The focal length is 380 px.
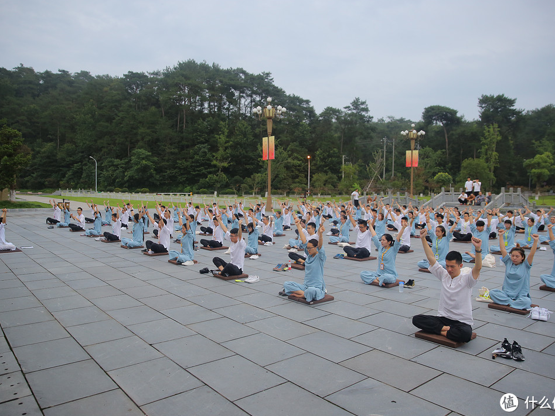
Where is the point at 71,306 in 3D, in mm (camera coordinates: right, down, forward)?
(-3708, 1780, 6937)

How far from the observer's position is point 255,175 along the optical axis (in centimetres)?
5192

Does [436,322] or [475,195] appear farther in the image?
[475,195]

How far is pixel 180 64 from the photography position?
66.4 meters

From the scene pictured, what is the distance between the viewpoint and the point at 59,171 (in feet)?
211

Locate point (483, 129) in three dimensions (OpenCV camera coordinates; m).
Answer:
(30.52, -11.70, 56.13)

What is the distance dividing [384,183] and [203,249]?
34944 mm

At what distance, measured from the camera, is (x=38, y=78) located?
74.4 meters

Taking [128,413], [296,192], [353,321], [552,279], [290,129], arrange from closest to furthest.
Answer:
[128,413], [353,321], [552,279], [296,192], [290,129]

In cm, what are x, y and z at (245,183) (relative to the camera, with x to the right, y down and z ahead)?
(-440, -339, 5313)

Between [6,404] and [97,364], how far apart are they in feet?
3.25

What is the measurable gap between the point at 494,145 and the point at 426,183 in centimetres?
1370

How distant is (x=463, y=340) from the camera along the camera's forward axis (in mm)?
5045

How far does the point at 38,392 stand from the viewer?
403cm

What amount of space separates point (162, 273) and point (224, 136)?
49.6m

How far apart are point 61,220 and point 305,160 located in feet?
131

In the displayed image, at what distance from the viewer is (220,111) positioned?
62.8 meters

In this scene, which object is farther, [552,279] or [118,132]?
[118,132]

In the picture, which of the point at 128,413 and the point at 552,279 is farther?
the point at 552,279

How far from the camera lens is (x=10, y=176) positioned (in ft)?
90.9

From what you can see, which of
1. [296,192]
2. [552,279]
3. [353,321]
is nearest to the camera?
[353,321]

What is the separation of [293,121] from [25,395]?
59290 mm

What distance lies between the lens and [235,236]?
9017 millimetres
